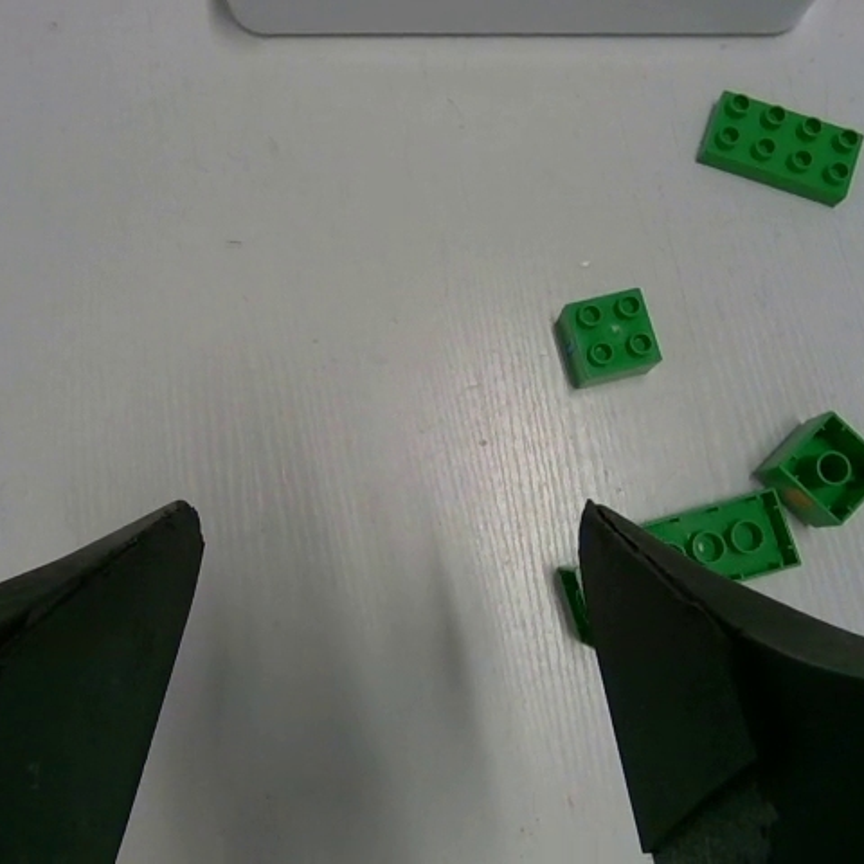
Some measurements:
In the wrist camera image, which vertical direction is the green square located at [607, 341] from the small green brick located at [800, 153]? Reply with down or up.
Down.
When the green square is moved to the small green brick located at [800, 153], does it go right or left in the photo?
Right.
fingertips past the green square after moving the gripper 280 mm forward?
Yep.
